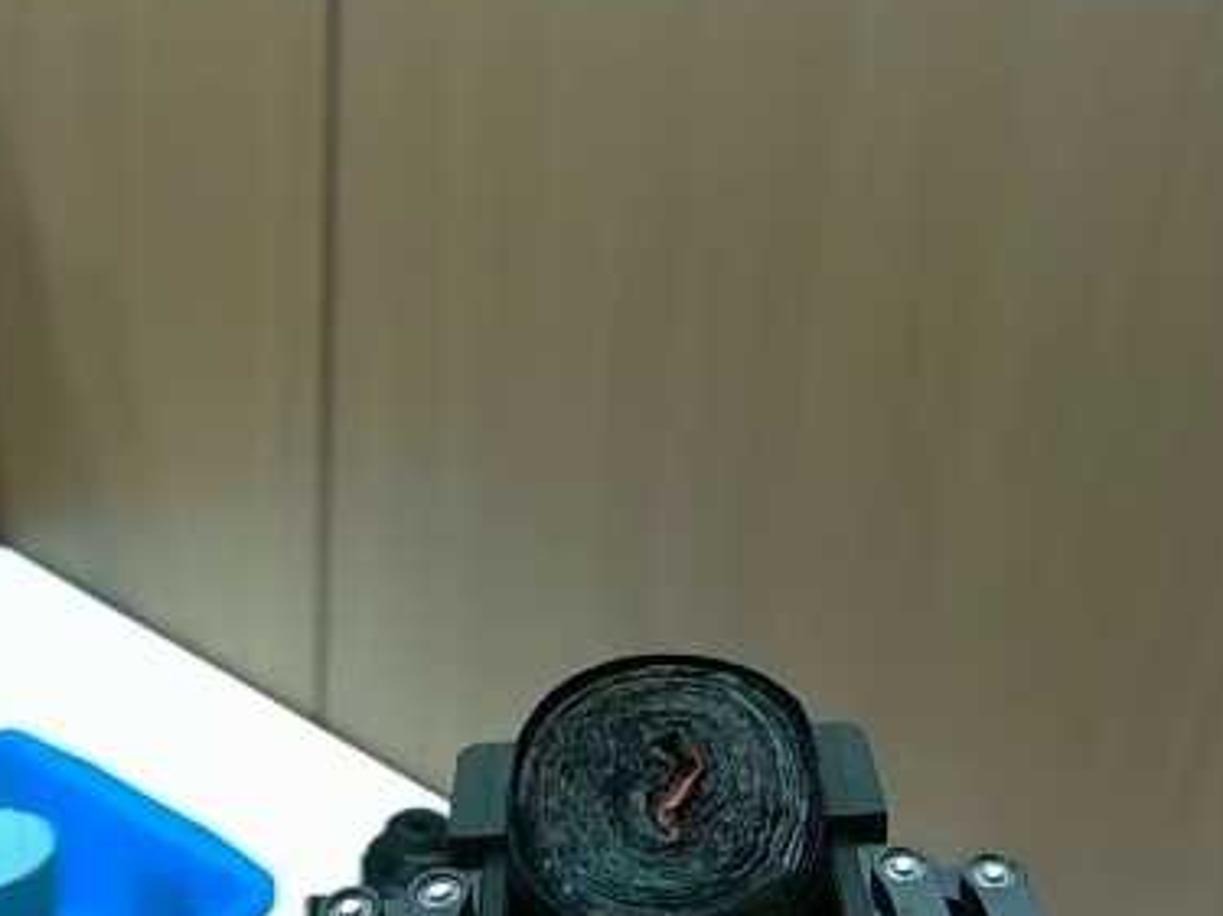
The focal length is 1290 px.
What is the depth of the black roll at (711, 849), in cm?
14.0
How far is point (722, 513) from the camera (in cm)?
54.0
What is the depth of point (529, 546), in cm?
61.0
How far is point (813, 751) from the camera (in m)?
0.146
